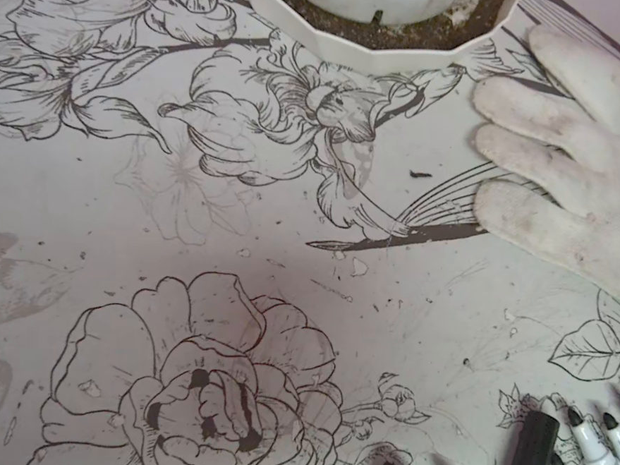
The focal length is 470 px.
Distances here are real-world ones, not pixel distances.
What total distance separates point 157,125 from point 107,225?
4.4cm

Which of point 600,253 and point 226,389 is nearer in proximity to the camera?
point 226,389

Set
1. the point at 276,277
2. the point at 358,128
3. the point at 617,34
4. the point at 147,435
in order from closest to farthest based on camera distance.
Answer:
the point at 147,435
the point at 276,277
the point at 358,128
the point at 617,34

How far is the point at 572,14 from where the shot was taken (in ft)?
0.87

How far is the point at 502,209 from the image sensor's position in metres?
0.21

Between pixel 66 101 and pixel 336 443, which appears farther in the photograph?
pixel 66 101

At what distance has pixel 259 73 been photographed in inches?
8.84

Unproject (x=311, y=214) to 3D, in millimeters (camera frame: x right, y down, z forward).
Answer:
(2, -7, 207)

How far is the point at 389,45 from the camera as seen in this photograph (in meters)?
0.23

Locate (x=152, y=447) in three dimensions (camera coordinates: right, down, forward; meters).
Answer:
(-0.055, 0.072, 0.172)

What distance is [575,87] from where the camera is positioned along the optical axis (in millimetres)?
238

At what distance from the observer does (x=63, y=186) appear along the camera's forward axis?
197 mm

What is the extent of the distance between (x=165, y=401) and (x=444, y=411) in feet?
0.36

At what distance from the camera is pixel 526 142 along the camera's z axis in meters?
0.22

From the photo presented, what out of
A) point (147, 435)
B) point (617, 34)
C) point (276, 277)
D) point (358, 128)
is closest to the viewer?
point (147, 435)

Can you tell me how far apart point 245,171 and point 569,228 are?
6.00 inches

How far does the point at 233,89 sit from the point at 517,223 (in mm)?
140

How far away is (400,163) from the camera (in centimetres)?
22.0

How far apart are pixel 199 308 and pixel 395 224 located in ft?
0.29

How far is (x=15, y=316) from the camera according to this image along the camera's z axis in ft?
0.59

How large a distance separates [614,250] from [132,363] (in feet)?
0.72

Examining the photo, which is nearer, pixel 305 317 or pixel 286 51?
pixel 305 317

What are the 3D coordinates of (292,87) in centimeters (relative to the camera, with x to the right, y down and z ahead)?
(-0.7, -6.1, 22.4)
